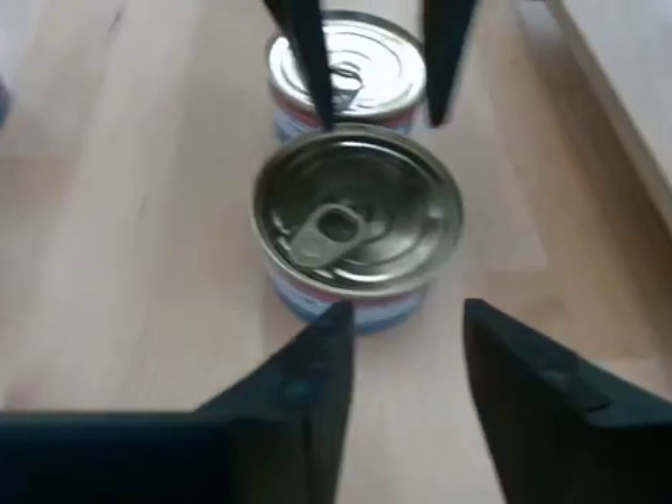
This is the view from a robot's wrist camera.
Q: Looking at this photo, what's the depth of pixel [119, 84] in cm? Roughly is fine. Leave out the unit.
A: 27
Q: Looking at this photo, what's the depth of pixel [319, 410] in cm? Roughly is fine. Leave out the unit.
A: 7
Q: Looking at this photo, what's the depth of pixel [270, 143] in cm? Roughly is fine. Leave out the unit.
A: 25
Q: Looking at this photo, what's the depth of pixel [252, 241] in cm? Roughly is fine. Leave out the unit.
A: 22
